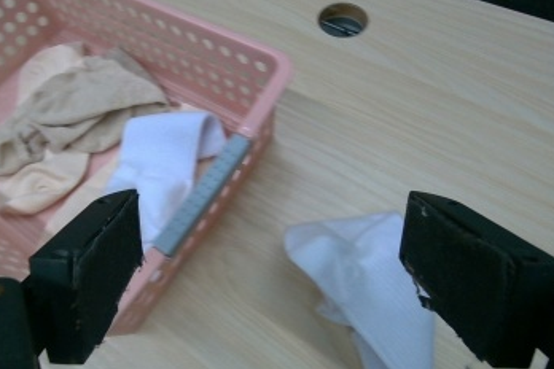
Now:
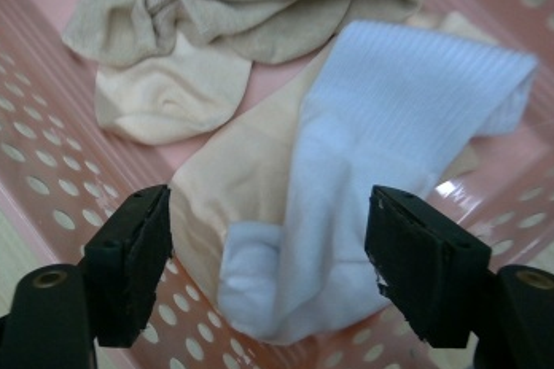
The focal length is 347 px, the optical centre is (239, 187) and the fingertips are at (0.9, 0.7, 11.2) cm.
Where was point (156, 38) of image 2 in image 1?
[30, 153]
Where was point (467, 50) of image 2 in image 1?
[179, 116]
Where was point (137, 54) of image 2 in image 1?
[19, 164]
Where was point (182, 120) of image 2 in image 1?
[50, 192]
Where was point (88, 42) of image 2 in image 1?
out of view
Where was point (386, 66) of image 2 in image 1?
[148, 133]
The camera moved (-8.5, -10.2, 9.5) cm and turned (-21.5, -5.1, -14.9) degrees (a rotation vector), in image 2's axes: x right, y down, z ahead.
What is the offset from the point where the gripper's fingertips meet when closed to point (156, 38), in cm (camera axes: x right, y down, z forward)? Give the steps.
Match in image 1: (30, 153)
Lens distortion: small
With the camera's turn undone = (30, 153) rotated by (21.5, 5.1, 14.9) degrees = (78, -41)
Disparity in y = -41 - 38 = -79 px
Pixels from centre = -41 - 187 = -228 px
Depth = (focal length * move down - pixels from centre * move ahead) / disparity = (347 * (-10.2) - (-228) * 9.5) / (-79) = (-3539.4 - (-2166)) / (-79) = -1373.4 / (-79) = 17.4 cm
Right of the camera = (x - centre x) * depth / focal length = (156 - 239) * 17.4 / 347 = -4.2 cm
Down from the camera = (y - centre y) * depth / focal length = (38 - 187) * 17.4 / 347 = -7.5 cm
From the fingertips = (right, down, depth) - fingertips = (-4.2, -7.5, 17.4) - (0.9, 0.7, 11.2) = (-5.1, -8.2, 6.2) cm
Would closing now pinch that exact spot? no
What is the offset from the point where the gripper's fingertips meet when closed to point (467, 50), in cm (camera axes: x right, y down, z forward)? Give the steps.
Match in image 1: (179, 116)
Lens distortion: small
With the camera's turn undone = (179, 116) rotated by (21.5, 5.1, 14.9) degrees = (245, -48)
Disparity in x = 245 - 467 = -222 px
Pixels from centre = 245 - 239 = 6 px
Depth = (focal length * move right - pixels from centre * move ahead) / disparity = (347 * (-8.5) - 6 * 9.5) / (-222) = (-2949.5 - 57) / (-222) = -3006.5 / (-222) = 13.5 cm
Right of the camera = (x - centre x) * depth / focal length = (467 - 239) * 13.5 / 347 = 8.9 cm
Down from the camera = (y - centre y) * depth / focal length = (50 - 187) * 13.5 / 347 = -5.3 cm
From the fingertips = (right, down, depth) - fingertips = (8.9, -5.3, 13.5) - (0.9, 0.7, 11.2) = (8.0, -6.0, 2.3) cm
Would closing now pinch that exact spot? no
